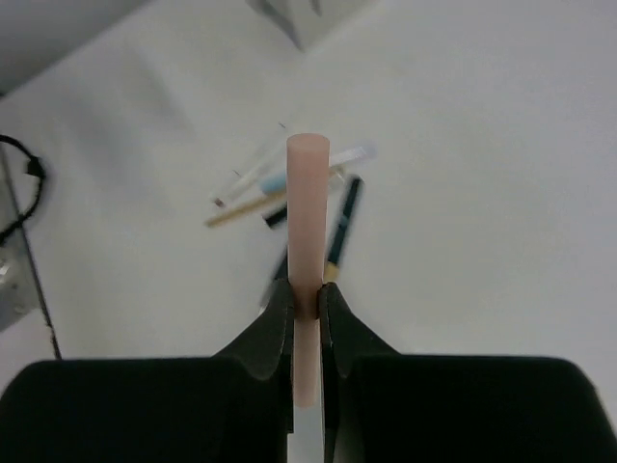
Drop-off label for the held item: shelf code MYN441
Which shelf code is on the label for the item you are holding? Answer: The shelf code on the label is MYN441.
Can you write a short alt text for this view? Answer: A black gripper holds a pale pink stick upright in front of a blurry white surface with several pen-like items scattered on it.
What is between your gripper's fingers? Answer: A pale pink stick is between my gripper's fingers.
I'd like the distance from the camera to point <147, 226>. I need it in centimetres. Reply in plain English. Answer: The depth is 41.5 cm.
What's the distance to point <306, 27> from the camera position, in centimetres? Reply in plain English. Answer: I'd estimate 43.6 cm.
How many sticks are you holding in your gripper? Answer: I am holding one stick.
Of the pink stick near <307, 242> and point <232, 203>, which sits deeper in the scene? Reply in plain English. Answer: Point <232, 203> is the more distant one.
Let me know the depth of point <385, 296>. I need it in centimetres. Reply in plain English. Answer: Roughly 33.4 cm from the viewpoint.
